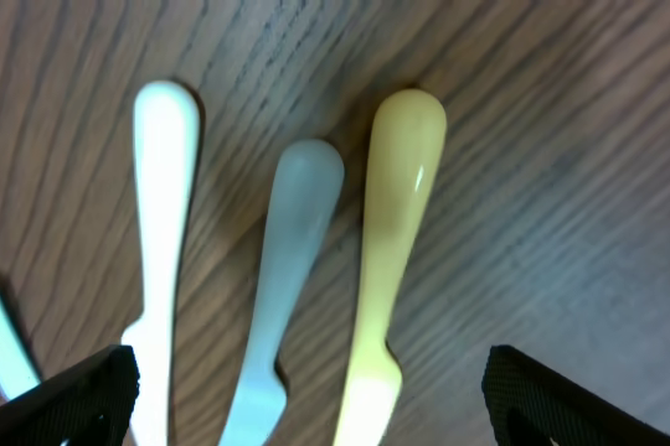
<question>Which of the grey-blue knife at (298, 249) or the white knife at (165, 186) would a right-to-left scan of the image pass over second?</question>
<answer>the white knife</answer>
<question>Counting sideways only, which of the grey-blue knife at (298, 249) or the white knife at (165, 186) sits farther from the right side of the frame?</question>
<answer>the white knife</answer>
